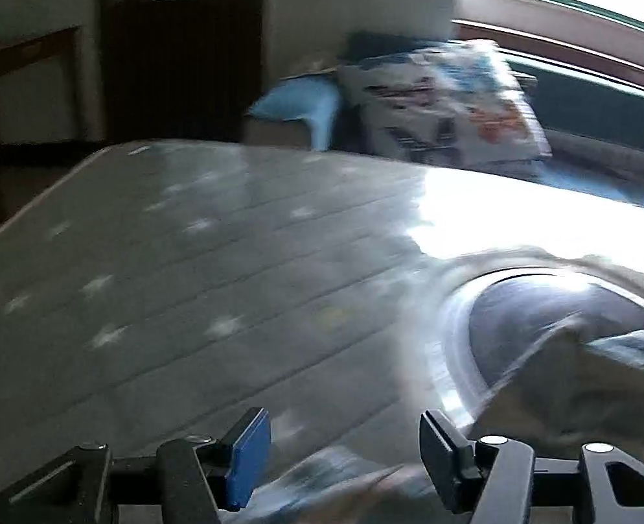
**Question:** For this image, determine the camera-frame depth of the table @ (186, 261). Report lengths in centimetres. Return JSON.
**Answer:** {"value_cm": 41.0}

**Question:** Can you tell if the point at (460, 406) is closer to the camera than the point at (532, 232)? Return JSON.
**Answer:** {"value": true}

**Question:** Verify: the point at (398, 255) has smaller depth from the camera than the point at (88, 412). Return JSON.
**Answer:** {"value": false}

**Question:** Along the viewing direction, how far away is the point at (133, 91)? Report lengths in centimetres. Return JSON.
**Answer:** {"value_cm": 227.5}

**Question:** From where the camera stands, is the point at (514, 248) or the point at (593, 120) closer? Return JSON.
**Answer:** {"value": "point at (514, 248)"}

